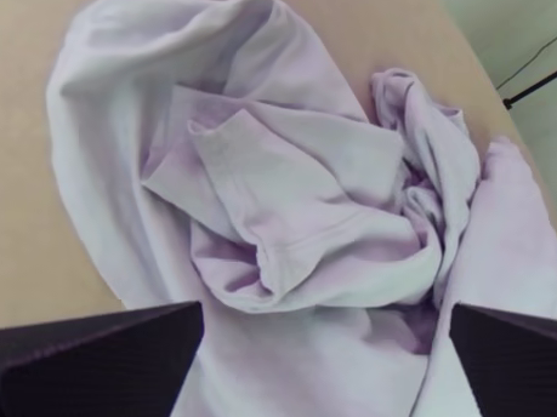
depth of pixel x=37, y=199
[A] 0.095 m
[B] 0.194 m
B

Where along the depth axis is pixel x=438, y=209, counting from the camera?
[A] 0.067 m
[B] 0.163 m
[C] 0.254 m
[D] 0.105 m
C

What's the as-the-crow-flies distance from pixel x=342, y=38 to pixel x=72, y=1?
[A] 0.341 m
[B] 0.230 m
B

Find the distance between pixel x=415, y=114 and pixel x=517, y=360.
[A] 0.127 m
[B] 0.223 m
B

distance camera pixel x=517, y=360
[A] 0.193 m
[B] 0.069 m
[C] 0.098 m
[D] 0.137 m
B

